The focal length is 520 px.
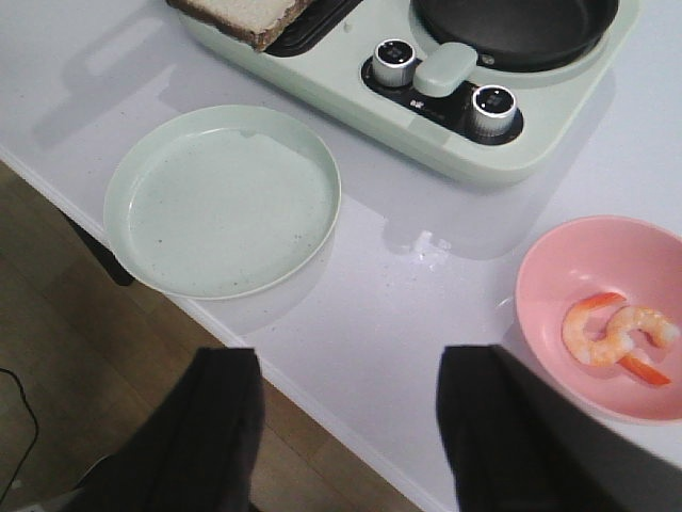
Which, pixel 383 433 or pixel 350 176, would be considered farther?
pixel 350 176

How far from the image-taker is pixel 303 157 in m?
0.45

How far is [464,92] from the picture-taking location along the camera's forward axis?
0.41 m

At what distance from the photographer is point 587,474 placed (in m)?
0.07

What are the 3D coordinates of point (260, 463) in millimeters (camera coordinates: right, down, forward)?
(-155, 440, 1059)

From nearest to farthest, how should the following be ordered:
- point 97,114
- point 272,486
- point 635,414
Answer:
point 635,414 < point 97,114 < point 272,486

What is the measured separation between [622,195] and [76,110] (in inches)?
19.15

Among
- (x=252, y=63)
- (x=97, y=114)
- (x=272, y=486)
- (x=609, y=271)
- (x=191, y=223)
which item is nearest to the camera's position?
(x=609, y=271)

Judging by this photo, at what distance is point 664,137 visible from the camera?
0.46 metres

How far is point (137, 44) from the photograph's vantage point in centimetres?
53.4

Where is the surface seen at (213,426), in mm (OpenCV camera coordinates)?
(-21, 31, 91)

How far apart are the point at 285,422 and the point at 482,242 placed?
2.658 ft

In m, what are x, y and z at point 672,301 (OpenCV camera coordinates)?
(0.222, 0.038, 0.351)

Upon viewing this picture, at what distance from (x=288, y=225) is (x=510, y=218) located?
0.18m

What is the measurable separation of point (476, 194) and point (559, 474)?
0.38 meters

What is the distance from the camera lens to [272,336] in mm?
376

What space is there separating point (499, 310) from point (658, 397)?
109 mm

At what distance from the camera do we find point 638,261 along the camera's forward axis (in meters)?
0.36

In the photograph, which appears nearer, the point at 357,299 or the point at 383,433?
the point at 383,433

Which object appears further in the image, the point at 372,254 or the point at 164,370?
the point at 164,370

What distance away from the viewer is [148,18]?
1.811ft

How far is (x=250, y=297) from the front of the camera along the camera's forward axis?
0.39 meters

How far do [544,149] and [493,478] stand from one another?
34.3 centimetres
